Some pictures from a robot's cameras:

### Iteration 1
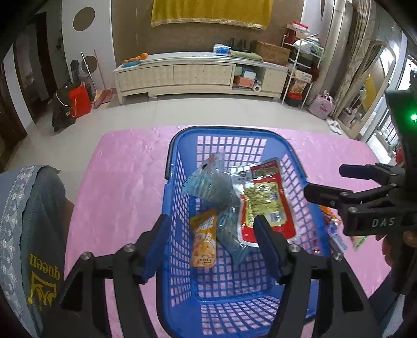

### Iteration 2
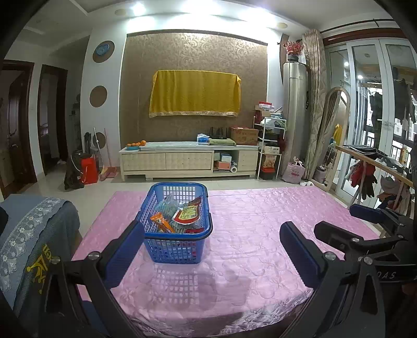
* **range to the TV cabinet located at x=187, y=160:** 176.5 centimeters
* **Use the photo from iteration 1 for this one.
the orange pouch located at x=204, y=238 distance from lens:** 21.4 centimeters
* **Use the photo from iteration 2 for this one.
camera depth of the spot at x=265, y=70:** 180.6 centimeters
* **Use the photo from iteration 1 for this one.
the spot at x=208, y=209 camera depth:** 27.2 centimeters
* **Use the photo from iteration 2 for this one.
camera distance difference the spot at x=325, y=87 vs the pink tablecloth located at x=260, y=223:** 95.3 centimeters
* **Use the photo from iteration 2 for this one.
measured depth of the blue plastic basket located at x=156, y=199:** 50.6 centimeters
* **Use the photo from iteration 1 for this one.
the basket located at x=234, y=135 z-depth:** 22.8 centimeters
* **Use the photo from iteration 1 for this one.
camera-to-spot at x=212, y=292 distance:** 19.2 centimeters
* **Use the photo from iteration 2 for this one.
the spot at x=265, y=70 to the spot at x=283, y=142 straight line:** 106.6 centimeters
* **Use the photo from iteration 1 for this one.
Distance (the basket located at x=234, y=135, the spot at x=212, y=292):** 24.2 centimeters
